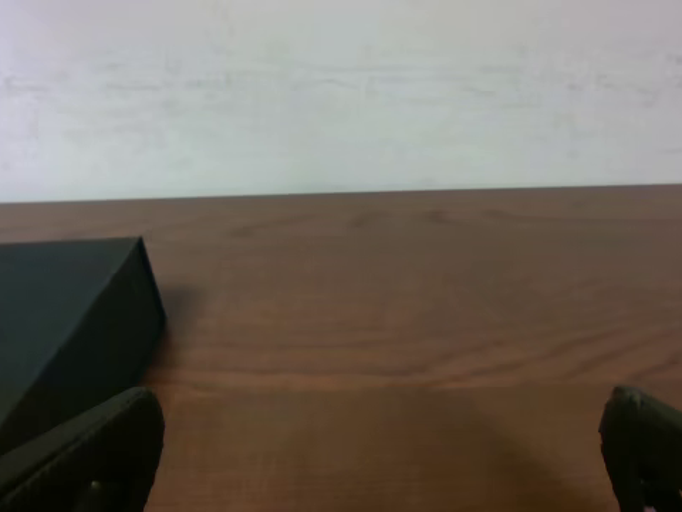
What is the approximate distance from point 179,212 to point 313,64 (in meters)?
0.246

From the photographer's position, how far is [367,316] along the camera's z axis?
395mm

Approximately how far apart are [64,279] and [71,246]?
47mm

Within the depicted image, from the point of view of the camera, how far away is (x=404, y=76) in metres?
0.546

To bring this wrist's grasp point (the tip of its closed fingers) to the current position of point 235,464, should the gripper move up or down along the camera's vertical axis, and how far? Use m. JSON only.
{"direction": "down", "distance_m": 0.090}

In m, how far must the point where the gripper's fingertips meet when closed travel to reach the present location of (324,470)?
0.201

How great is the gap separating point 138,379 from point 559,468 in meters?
0.287

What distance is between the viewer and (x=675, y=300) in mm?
388

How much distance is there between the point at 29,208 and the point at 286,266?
388 millimetres

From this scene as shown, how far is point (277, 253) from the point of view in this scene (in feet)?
1.624

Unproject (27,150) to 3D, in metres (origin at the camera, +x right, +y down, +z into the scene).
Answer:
(-0.397, -0.135, 0.613)

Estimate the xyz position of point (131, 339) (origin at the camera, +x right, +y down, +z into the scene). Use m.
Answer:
(-0.146, 0.058, 0.334)

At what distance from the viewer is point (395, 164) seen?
1.974ft

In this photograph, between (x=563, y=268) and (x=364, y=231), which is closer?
(x=563, y=268)

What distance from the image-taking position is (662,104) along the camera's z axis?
1.796ft

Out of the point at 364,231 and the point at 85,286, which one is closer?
the point at 85,286

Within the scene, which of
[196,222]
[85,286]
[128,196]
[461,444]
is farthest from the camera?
[128,196]

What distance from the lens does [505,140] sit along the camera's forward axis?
0.579 metres

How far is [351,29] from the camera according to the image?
522 millimetres

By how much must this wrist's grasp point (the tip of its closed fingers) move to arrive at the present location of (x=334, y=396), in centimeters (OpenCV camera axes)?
(-1.1, 6.2, 22.6)

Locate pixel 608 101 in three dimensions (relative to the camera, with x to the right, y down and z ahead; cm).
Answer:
(33.5, -19.3, 55.0)

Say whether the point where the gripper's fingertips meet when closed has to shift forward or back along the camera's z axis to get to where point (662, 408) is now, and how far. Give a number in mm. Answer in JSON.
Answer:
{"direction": "back", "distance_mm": 18}

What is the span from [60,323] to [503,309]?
324 mm

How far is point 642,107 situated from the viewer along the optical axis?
551mm

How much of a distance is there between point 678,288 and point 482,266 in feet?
0.591

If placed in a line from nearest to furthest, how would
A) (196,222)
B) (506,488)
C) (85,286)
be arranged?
(506,488), (85,286), (196,222)

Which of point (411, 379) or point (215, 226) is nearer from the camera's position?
point (411, 379)
